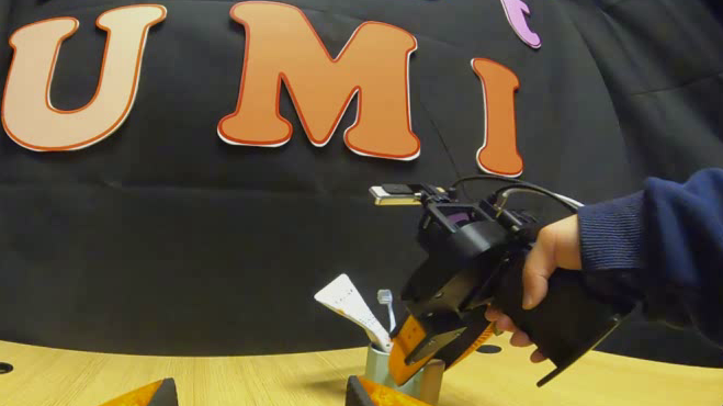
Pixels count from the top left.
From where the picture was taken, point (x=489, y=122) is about seventy-three centimetres away.
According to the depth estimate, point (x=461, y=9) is seventy centimetres from the camera.
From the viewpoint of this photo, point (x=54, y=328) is thirty-seven centimetres away.
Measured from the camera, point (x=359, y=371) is fifty-two centimetres away.
